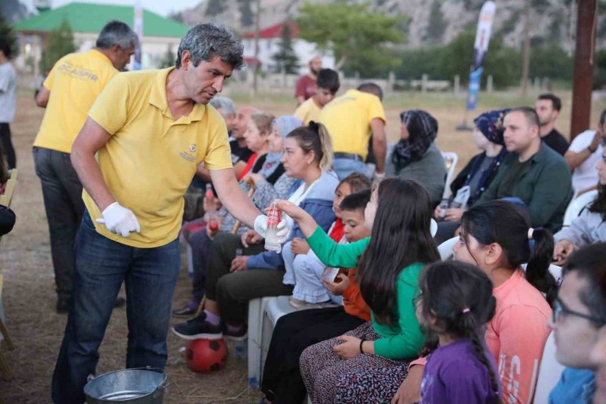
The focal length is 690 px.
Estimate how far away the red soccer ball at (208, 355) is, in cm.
436.3
